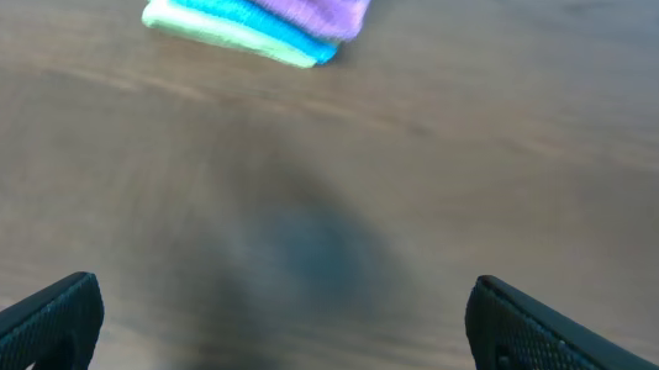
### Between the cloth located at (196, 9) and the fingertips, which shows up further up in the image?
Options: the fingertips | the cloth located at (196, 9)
the cloth located at (196, 9)

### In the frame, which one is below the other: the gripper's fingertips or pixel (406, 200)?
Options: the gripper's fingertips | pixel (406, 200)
the gripper's fingertips

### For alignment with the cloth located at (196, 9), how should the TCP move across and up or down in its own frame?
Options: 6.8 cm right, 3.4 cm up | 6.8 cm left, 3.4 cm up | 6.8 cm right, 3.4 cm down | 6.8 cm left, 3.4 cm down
6.8 cm left, 3.4 cm up

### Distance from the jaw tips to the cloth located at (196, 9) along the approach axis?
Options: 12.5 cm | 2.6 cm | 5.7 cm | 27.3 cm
27.3 cm

